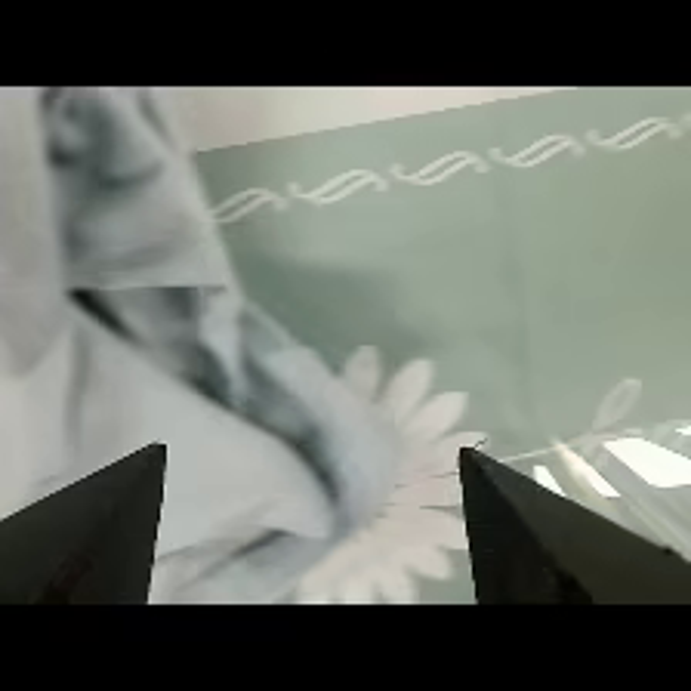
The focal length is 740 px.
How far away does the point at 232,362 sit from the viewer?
0.26 meters

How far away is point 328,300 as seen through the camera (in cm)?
25.8

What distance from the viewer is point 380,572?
0.30 metres

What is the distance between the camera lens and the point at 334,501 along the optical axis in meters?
0.28

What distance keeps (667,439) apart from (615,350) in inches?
1.90

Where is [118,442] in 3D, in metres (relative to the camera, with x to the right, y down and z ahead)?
(-0.072, 0.030, 0.263)

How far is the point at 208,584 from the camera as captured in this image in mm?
292

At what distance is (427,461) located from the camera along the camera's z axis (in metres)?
0.29

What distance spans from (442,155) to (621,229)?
73 mm

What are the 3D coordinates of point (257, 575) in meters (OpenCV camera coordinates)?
(-0.025, 0.086, 0.293)

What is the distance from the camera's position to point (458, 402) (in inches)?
11.00

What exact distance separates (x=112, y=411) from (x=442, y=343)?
0.393 ft

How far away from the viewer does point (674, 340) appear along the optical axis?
284 millimetres

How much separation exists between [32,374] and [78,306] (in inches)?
1.13

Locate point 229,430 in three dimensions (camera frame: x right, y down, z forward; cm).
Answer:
(-3.3, 2.6, 26.9)

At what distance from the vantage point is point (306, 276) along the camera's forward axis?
25.4 cm

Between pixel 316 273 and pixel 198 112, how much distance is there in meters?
0.06
